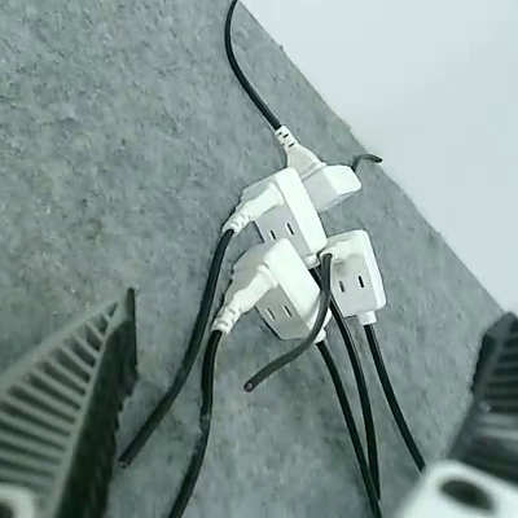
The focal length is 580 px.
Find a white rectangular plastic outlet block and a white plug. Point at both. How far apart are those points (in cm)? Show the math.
White rectangular plastic outlet block: pixel (293, 220), depth ≈ 31.9 cm
White plug: pixel (359, 294), depth ≈ 35.5 cm
Gap across the image ≈ 6.5 cm
Depth gap = 35.5 − 31.9 = 3.6 cm
Total distance = √(gap across the image² + depth gap²) = √(6.5² + 3.6²) = 7.4 cm
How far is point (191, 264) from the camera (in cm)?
28.0
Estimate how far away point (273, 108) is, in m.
0.415
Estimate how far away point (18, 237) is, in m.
0.212
